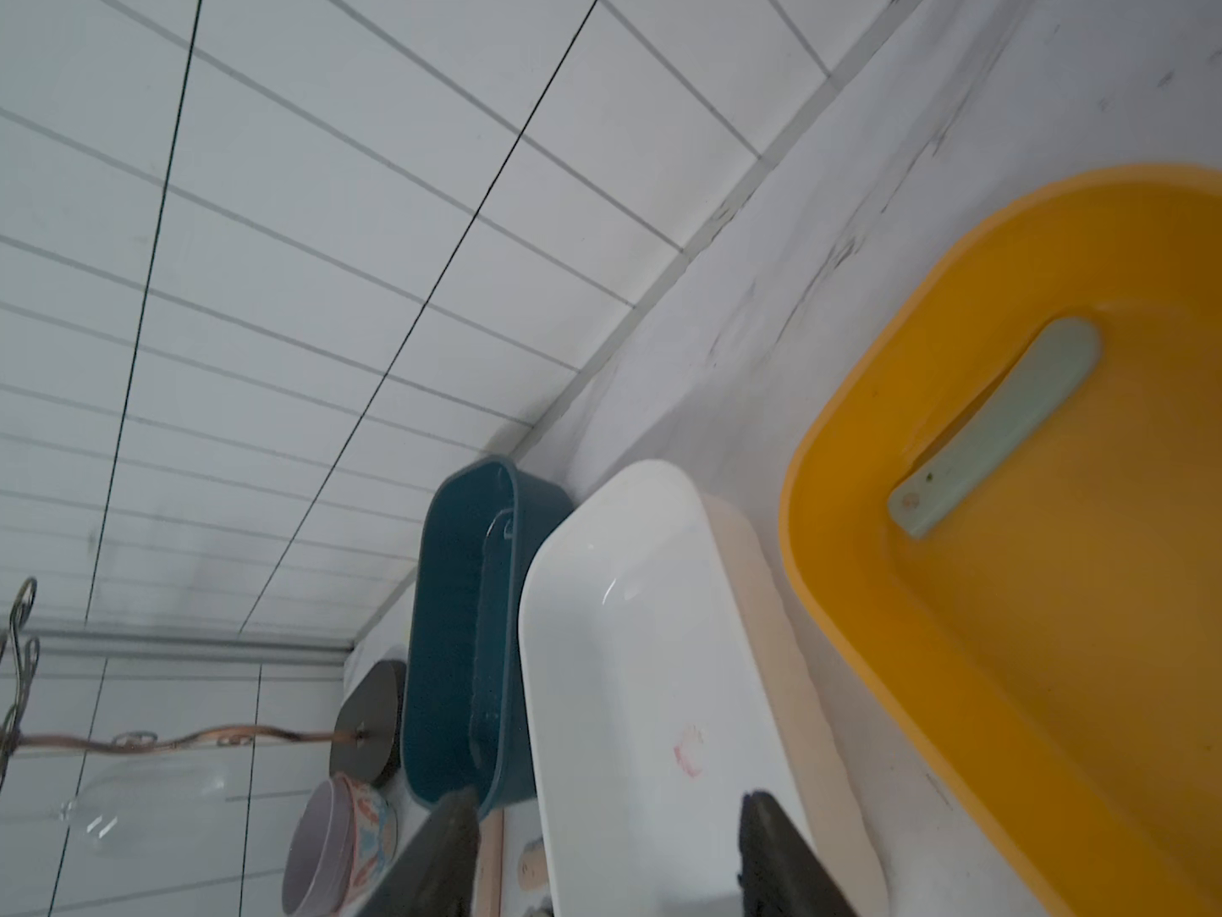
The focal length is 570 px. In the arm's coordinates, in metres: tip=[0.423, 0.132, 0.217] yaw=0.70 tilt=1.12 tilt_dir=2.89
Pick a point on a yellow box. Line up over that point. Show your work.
Yellow box: pixel (826, 554)
Spot straight below the gripper: (936, 786)
Error right in the image ≈ -0.034 m
Error up in the image ≈ 0.077 m
Image right, in the arm's axes = (cos(yaw), sin(yaw)) = (cos(0.70), sin(0.70)) = (0.765, 0.644)
Image up, in the arm's axes = (-sin(yaw), cos(yaw)) = (-0.644, 0.765)
Move = error right × image right + error up × image up = -0.034 × (0.765, 0.644) + 0.077 × (-0.644, 0.765) = (-0.076, 0.037) m
Target = tip + move = (0.423, 0.132) + (-0.076, 0.037) = (0.347, 0.169) m
Length of the move = √((-0.076)² + 0.037²) = 0.085 m
Lined up already (within 0.02 m)? 0.085 ≥ 0.02, so no
